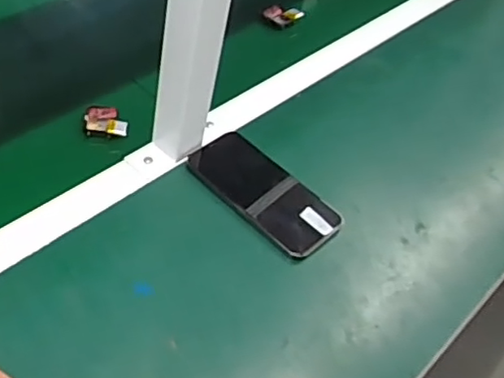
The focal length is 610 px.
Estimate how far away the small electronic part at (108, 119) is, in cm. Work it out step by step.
Opposite edges: (83, 124), (128, 124)
True size ≈ 5.0 cm
Apparent size = 128 - 83 = 45 px
Depth = focal length * true size / apparent size = 610 * 5.0 / 45 = 67.8 cm
